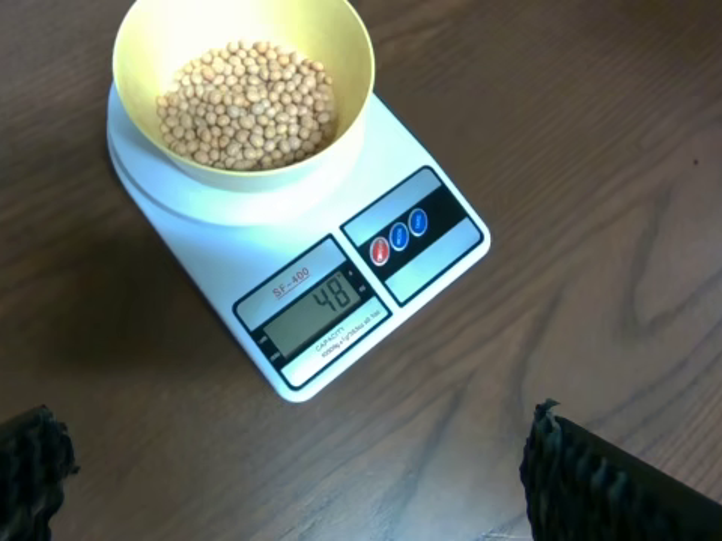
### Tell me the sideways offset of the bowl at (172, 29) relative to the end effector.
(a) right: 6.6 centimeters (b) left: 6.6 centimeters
b

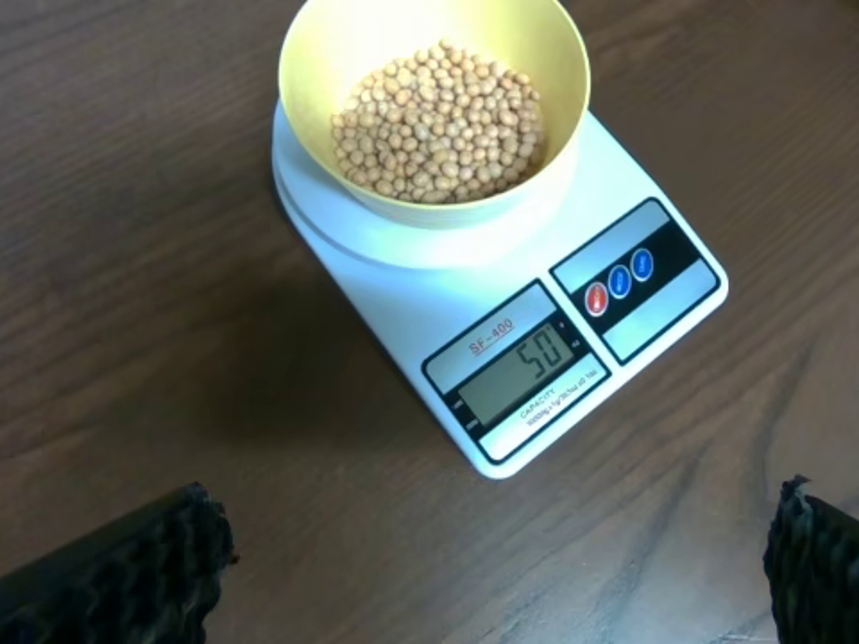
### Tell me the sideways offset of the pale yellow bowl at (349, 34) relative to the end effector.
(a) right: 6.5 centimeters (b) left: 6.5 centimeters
b

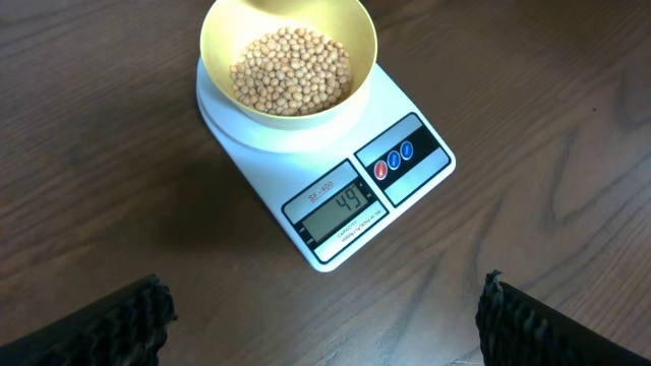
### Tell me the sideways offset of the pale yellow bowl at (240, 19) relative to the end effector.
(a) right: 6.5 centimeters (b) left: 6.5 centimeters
b

